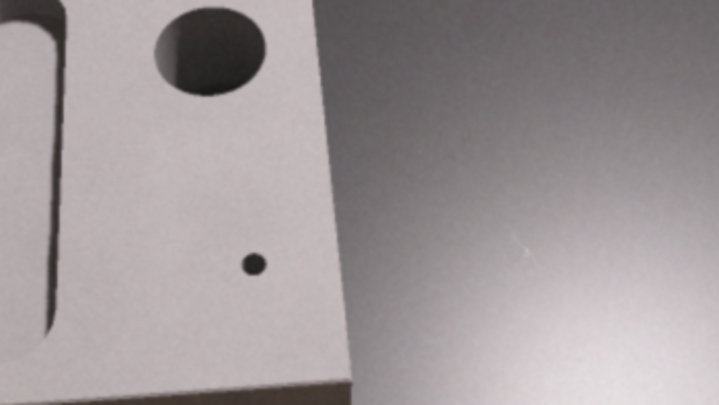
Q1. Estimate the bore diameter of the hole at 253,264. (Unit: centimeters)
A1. 0.5

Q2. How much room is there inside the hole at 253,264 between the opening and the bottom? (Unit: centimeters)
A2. 0.8

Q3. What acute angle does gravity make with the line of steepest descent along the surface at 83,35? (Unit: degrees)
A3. 90

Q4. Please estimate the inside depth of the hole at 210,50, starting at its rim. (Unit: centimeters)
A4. 2.8

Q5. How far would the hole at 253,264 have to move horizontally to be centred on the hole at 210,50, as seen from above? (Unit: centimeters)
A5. 5.3

